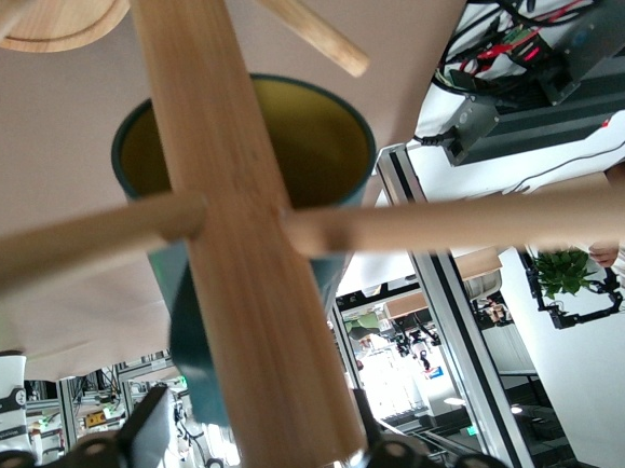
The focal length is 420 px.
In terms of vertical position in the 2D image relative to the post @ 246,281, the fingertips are further down.
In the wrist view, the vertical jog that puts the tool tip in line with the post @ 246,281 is 66 mm up.
